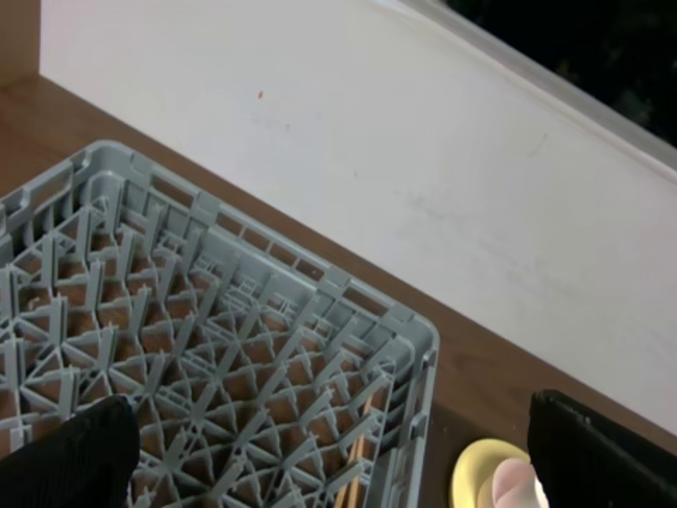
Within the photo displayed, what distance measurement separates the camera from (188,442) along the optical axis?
0.453m

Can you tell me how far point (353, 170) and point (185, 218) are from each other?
25.1 centimetres

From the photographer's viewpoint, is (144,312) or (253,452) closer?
(253,452)

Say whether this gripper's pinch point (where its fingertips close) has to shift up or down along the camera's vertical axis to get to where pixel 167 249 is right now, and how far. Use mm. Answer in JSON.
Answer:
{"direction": "up", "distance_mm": 40}

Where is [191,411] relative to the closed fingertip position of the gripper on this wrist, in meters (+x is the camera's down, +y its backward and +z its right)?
(0.129, -0.374, -0.149)

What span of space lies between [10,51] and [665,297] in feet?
3.362

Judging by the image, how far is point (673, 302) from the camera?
0.673 metres

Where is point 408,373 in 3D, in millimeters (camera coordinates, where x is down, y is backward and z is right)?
(152, -586, 88)

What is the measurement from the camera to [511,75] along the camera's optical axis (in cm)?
55.8

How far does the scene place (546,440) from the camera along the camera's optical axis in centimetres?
9.1

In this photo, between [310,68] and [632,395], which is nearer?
[310,68]

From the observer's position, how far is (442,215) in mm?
688

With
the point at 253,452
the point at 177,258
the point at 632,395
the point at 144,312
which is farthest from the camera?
the point at 632,395

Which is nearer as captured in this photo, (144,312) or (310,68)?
(144,312)

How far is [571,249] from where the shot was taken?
66.6 centimetres

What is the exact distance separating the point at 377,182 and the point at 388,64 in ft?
0.554

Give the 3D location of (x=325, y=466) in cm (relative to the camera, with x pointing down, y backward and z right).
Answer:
(23.1, -49.6, -1.5)

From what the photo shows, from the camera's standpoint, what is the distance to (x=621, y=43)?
0.584 m

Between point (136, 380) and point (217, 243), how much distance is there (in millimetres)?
202

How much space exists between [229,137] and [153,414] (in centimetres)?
42.4

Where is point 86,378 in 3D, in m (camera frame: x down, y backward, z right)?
(0.124, -0.447, -0.251)

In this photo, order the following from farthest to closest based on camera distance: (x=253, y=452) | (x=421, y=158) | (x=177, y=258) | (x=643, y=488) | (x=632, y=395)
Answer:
(x=632, y=395) > (x=421, y=158) > (x=177, y=258) > (x=253, y=452) > (x=643, y=488)

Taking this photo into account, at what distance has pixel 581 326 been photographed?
0.737 m

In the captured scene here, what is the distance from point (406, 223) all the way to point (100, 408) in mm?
651

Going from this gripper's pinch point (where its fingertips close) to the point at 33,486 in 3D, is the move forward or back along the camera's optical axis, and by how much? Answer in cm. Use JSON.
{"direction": "back", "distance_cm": 3.3}

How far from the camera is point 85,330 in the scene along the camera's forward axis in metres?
0.484

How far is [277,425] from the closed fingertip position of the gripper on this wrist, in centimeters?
44.1
